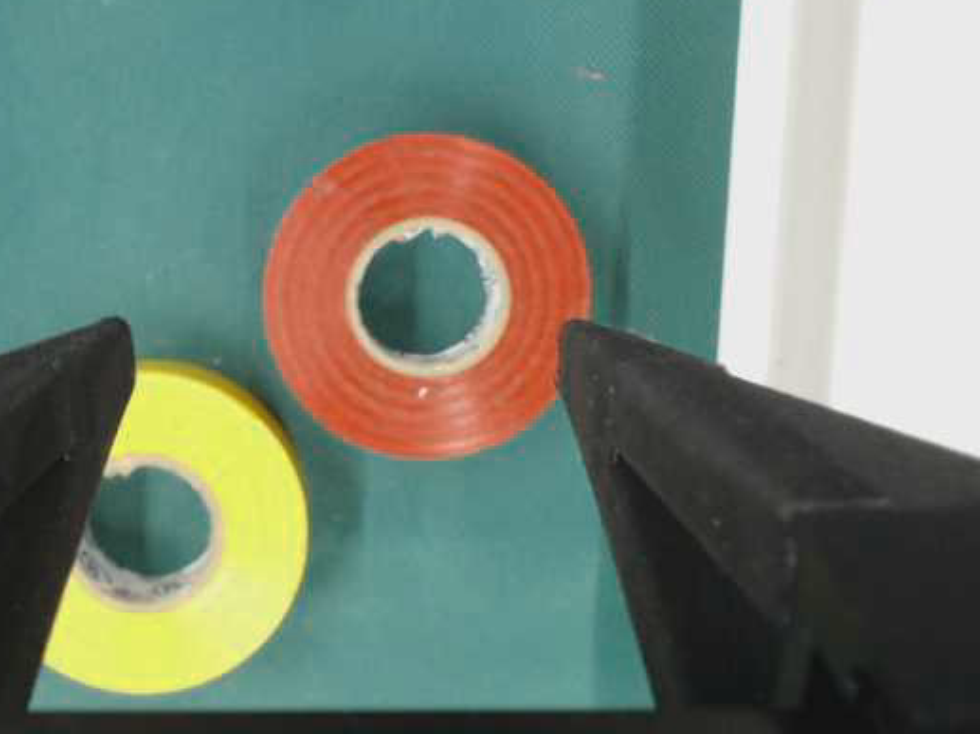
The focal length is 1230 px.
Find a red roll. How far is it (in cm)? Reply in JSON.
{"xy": [452, 403], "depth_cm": 27.2}
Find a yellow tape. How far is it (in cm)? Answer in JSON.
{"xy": [173, 634], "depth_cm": 27.6}
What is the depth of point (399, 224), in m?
0.267
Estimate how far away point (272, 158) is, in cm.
28.0
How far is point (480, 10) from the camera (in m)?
0.278
